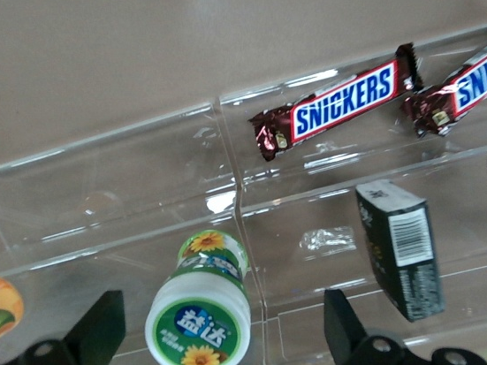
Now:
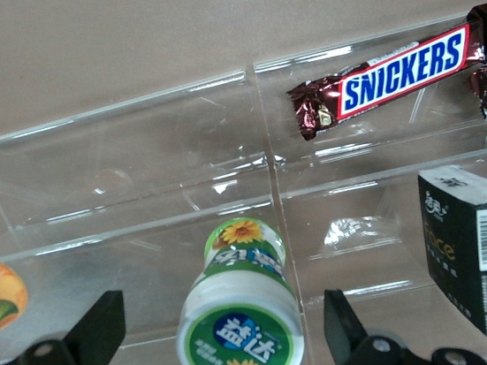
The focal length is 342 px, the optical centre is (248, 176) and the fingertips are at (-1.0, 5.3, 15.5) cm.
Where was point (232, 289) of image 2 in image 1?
[189, 286]
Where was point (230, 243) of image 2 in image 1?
[195, 251]
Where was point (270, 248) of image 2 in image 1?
[231, 255]
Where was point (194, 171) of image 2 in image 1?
[173, 190]
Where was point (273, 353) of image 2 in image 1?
[224, 338]
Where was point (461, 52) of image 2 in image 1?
[392, 83]
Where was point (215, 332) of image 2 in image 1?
[176, 322]
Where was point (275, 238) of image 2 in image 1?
[236, 246]
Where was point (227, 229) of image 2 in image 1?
[195, 240]
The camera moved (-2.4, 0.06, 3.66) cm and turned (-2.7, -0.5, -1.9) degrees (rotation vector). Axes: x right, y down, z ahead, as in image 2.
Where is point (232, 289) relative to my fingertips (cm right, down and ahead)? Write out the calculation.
In image 1: (189, 286)
Lens distortion: small
With the camera's turn undone = (189, 286) rotated by (2.7, 0.5, 1.9) degrees = (190, 266)
Parallax in x = 190 - 232 = -42 px
Pixels from centre = 190 - 248 = -58 px
Depth = (focal length * move right - pixels from centre * move ahead) / parallax = (342 * (-2.4) - (-58) * 3.66) / (-42) = (-820.8 - (-212.28)) / (-42) = -608.52 / (-42) = 14.5 cm
Right of the camera = (x - centre x) * depth / focal length = (232 - 248) * 14.5 / 342 = -0.7 cm
Down from the camera = (y - centre y) * depth / focal length = (289 - 176) * 14.5 / 342 = 4.8 cm
From the fingertips = (right, down, depth) - fingertips = (-0.7, 4.8, 14.5) - (-1.0, 5.3, 15.5) = (0.3, -0.5, -1.0) cm
If I closed now, would that point be between the fingertips? yes
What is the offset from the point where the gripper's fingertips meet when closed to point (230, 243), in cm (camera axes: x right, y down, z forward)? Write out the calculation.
In image 1: (195, 251)
Lens distortion: small
With the camera's turn undone = (195, 251) rotated by (2.7, 0.5, 1.9) degrees = (196, 232)
Parallax in x = 196 - 230 = -34 px
Pixels from centre = 196 - 248 = -52 px
Depth = (focal length * move right - pixels from centre * move ahead) / parallax = (342 * (-2.4) - (-52) * 3.66) / (-34) = (-820.8 - (-190.32)) / (-34) = -630.48 / (-34) = 18.5 cm
Right of the camera = (x - centre x) * depth / focal length = (230 - 248) * 18.5 / 342 = -1.0 cm
Down from the camera = (y - centre y) * depth / focal length = (243 - 176) * 18.5 / 342 = 3.6 cm
From the fingertips = (right, down, depth) - fingertips = (-1.0, 3.6, 18.5) - (-1.0, 5.3, 15.5) = (0.0, -1.7, 3.0) cm
If I closed now, would that point be between the fingertips? no
